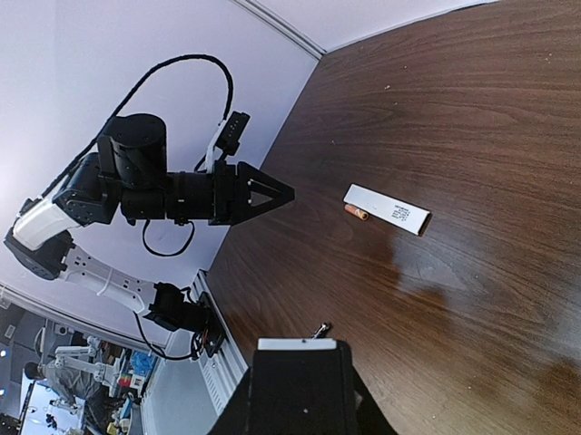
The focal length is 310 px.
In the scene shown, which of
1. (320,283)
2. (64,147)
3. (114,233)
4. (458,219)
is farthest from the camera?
(114,233)

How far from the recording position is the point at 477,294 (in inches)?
9.32

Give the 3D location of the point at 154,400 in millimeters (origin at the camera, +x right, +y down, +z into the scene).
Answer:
(-425, 559, 751)

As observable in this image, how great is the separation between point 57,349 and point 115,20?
4.482 ft

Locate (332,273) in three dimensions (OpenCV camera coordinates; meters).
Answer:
(0.050, 0.077, 0.406)

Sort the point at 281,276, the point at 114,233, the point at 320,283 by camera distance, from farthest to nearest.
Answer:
the point at 114,233 > the point at 281,276 > the point at 320,283

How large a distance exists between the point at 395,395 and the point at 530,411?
5.25 inches

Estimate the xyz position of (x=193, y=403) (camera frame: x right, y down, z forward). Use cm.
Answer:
(-21.8, 40.6, 55.5)

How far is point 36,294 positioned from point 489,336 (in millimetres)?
974

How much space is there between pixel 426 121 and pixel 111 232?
0.755 meters

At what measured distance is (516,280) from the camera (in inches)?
8.28

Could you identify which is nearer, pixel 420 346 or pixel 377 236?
pixel 420 346

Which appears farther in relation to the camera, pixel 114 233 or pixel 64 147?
pixel 114 233

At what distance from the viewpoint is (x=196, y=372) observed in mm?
602

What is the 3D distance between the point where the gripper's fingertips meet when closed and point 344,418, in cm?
4.0

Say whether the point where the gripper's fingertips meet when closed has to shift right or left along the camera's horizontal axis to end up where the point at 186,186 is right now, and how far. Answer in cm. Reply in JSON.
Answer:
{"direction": "left", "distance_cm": 12.3}

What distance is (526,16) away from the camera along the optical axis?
0.901 ft

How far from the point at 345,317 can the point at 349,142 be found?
0.290 m

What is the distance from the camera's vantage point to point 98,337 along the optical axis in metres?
0.720

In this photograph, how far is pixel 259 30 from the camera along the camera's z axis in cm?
75.5

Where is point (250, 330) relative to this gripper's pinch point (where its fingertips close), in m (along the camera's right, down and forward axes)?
(-0.080, 0.145, 0.417)

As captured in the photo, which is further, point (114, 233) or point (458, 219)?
point (114, 233)

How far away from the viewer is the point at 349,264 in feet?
1.279

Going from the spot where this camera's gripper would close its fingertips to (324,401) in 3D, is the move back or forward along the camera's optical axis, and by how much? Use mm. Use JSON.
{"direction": "back", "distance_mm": 33}

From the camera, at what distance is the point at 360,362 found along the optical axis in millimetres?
306

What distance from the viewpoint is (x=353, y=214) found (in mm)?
419

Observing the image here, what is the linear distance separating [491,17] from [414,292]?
41.5 centimetres
